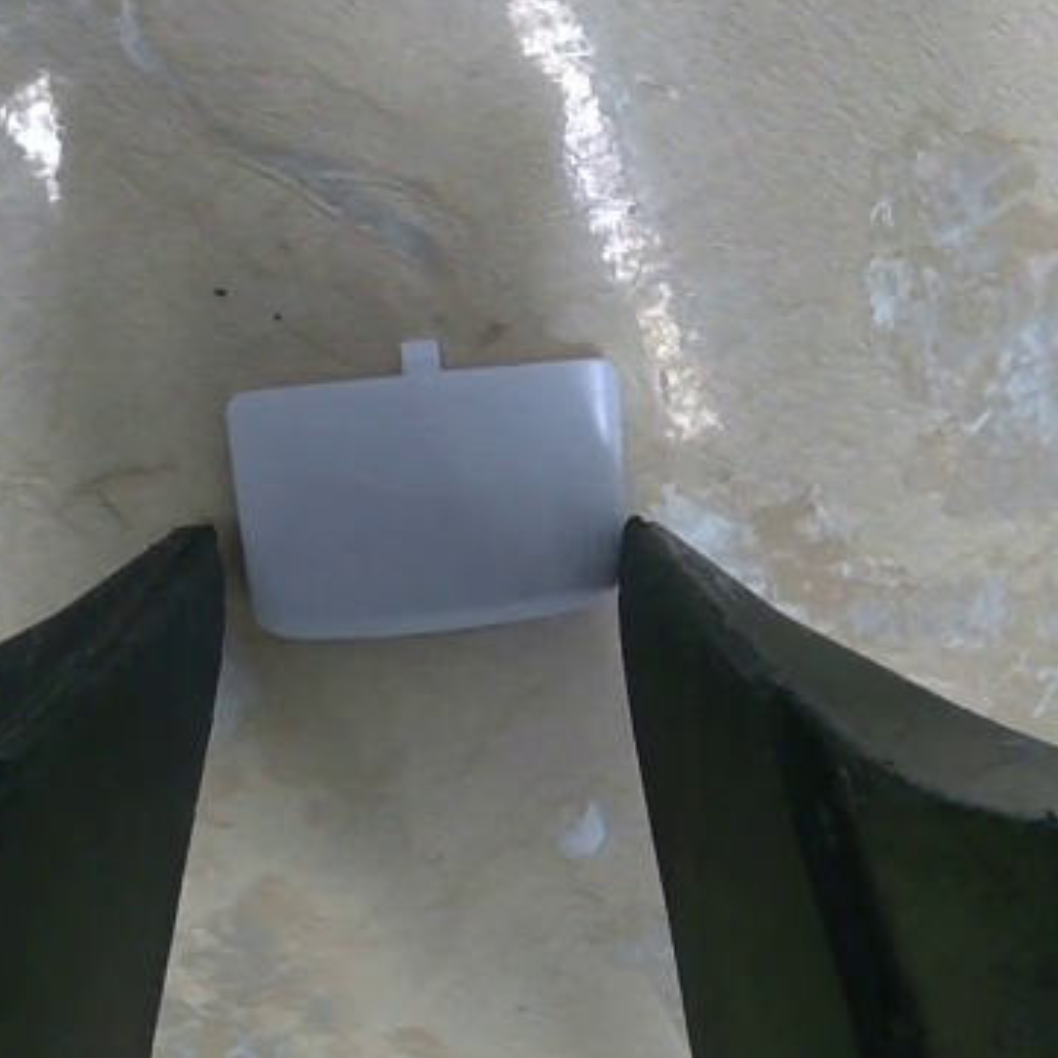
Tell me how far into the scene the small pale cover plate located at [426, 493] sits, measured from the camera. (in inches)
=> Approx. 5.6 in
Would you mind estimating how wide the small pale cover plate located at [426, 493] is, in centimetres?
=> Approx. 4.9 cm
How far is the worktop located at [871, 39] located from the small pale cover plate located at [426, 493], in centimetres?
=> Approx. 7.6 cm
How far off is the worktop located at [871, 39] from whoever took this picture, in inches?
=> Approx. 5.3 in
